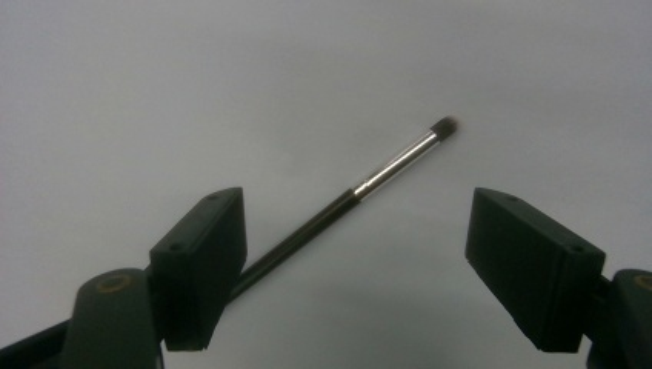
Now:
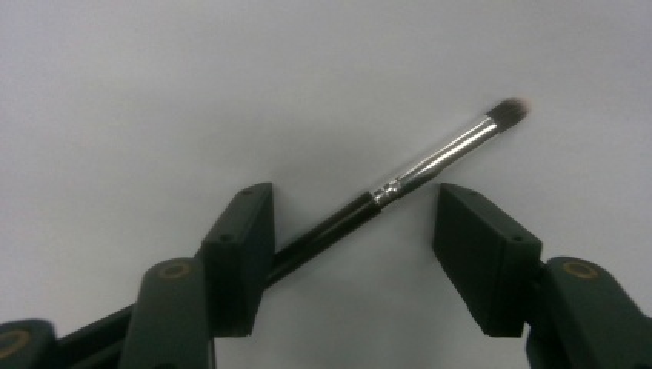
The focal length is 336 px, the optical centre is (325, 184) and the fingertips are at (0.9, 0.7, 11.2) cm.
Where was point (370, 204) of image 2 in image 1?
[351, 197]
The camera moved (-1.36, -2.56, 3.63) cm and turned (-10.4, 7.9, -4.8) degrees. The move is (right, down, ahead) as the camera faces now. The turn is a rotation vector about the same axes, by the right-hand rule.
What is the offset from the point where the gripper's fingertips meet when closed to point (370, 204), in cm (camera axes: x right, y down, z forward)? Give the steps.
In image 1: (351, 197)
Lens distortion: small
With the camera's turn undone = (351, 197) rotated by (10.4, -7.9, 4.8) degrees = (306, 136)
Disparity in y = 136 - 204 = -68 px
Pixels from centre = 136 - 184 = -48 px
Depth = (focal length * move down - pixels from centre * move ahead) / disparity = (336 * (-2.56) - (-48) * 3.63) / (-68) = (-860.16 - (-174.24)) / (-68) = -685.92 / (-68) = 10.1 cm
Right of the camera = (x - centre x) * depth / focal length = (370 - 325) * 10.1 / 336 = 1.4 cm
Down from the camera = (y - centre y) * depth / focal length = (204 - 184) * 10.1 / 336 = 0.6 cm
Offset = (right, down, depth) - fingertips = (1.4, 0.6, 10.1) - (0.9, 0.7, 11.2) = (0.5, -0.1, -1.1) cm
Between the fingers? yes
